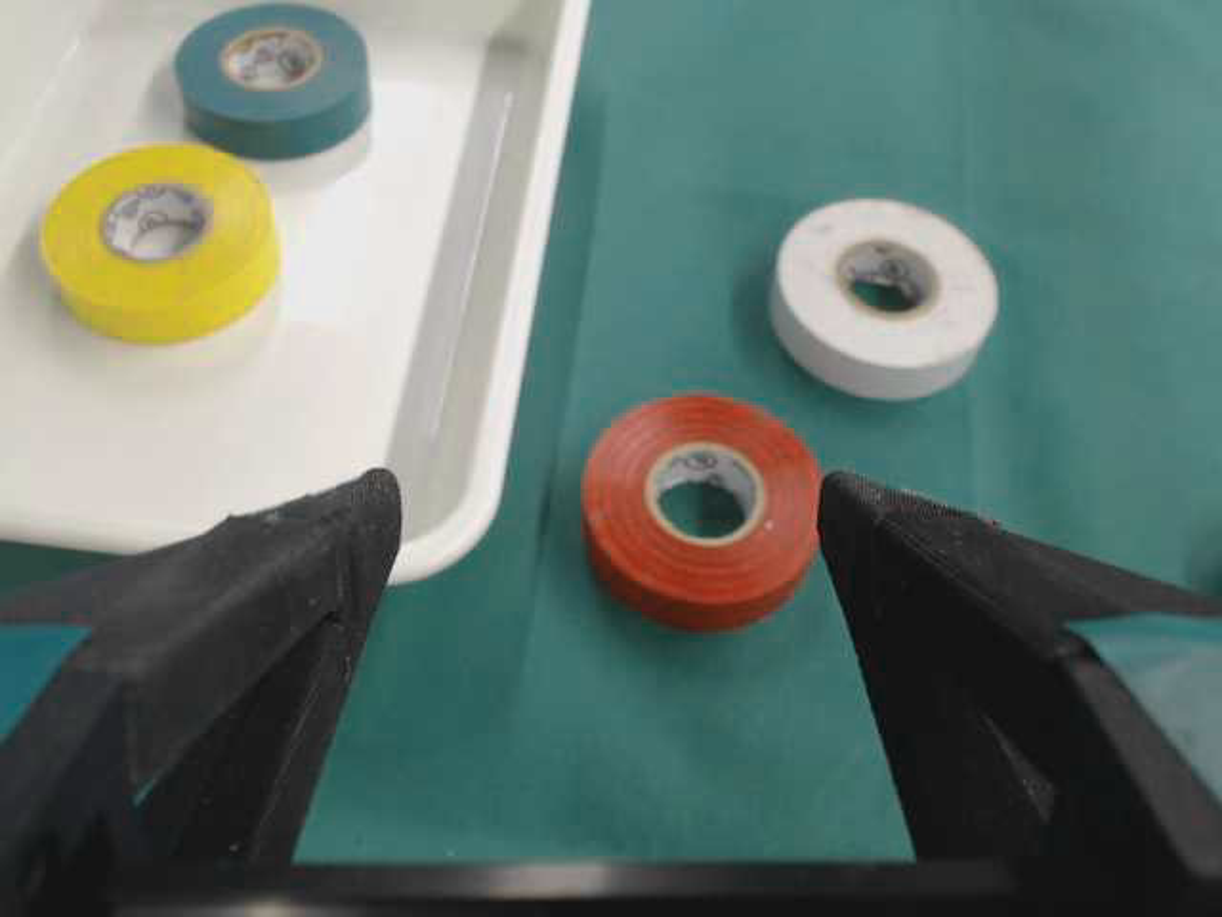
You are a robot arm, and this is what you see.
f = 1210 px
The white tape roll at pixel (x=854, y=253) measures 2.9 inches across.
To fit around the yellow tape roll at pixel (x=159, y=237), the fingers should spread 2.9 inches.
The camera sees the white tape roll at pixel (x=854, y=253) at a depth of 16.7 inches.
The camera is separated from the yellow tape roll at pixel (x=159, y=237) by 16.6 inches.
